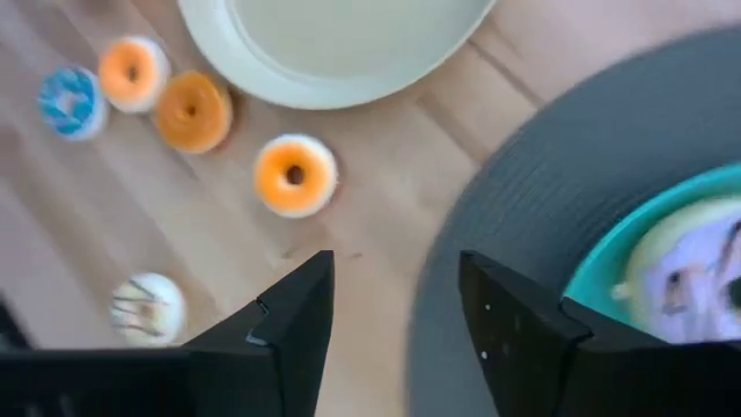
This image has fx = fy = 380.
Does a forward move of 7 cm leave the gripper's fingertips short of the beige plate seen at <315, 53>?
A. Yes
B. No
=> A. Yes
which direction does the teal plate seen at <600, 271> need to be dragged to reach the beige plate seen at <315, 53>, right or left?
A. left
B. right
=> A. left
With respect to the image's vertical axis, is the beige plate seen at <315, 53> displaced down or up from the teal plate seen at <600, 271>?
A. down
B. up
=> B. up
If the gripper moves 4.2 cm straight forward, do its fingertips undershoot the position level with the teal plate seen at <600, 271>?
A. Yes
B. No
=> A. Yes
